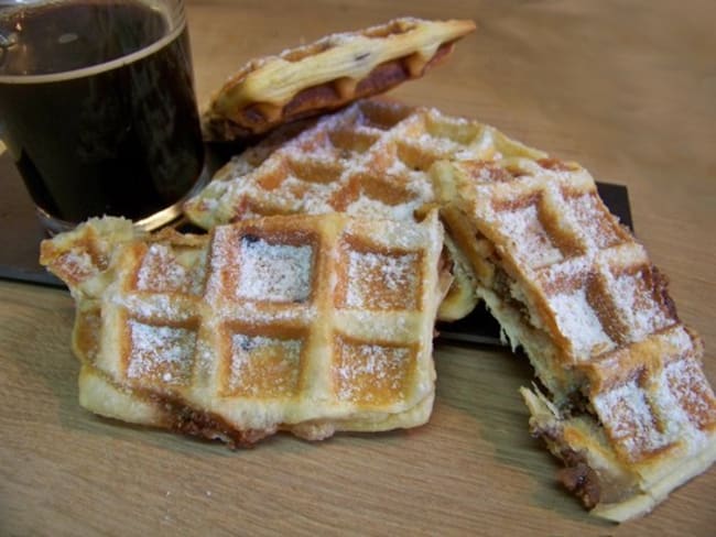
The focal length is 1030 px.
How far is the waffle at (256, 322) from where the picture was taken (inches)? 11.4
